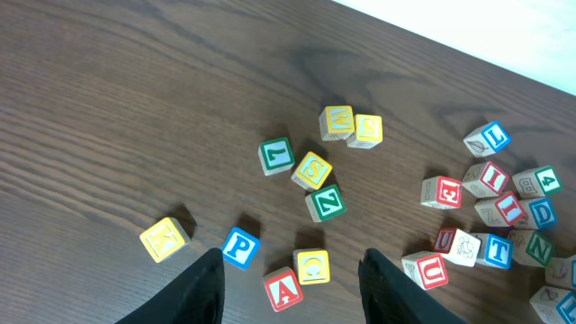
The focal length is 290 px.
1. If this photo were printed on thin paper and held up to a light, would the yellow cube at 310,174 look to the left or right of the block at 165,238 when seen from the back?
left
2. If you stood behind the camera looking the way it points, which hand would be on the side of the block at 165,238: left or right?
left
